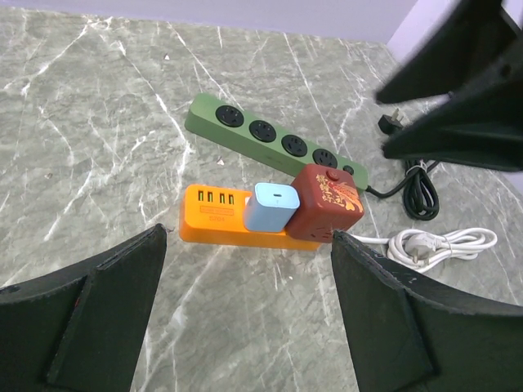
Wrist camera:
(1) In a mirror-image copy of this photo, is the green power strip to the left or right of the plug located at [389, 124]?
Solution: Right.
(2) Which wording, closer to or farther from, turns 'the plug is ___ the lens than the red adapter' into a correct statement?
Solution: Farther from.
(3) The plug gets reached by a sideways scan starting at the image centre if the scan goes which way, left or right?
Solution: Right.
(4) Which piece, left or right, would the green power strip land in if the picture were sliced top to bottom at a point between the green power strip and the red adapter?
Solution: Left.
